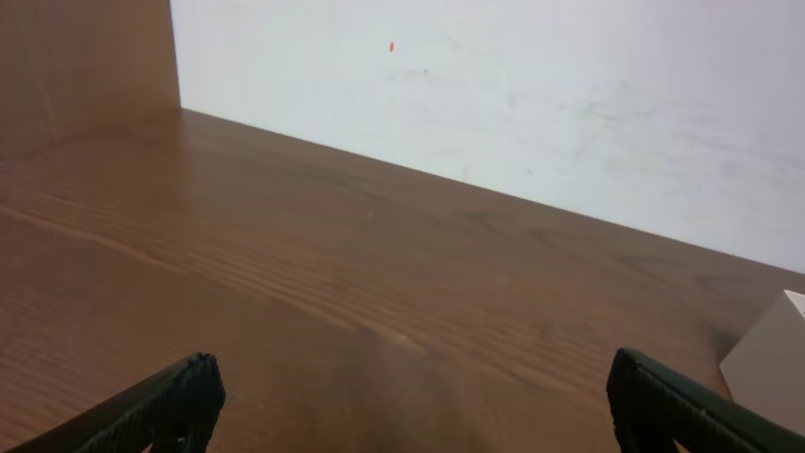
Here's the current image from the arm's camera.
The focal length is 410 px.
**Question:** how much do we shift the wrist sideways to center the fingers on the container near <767, 366>
**Answer:** The TCP must translate sideways to align with the container near <767, 366>, by 0.273 m to the right.

**Question:** In gripper-forward terms, how far away is the container near <767, 366> from the tips?
**Answer:** Looking down the gripper's axis, the fingertips are behind the container near <767, 366> by 0.157 m.

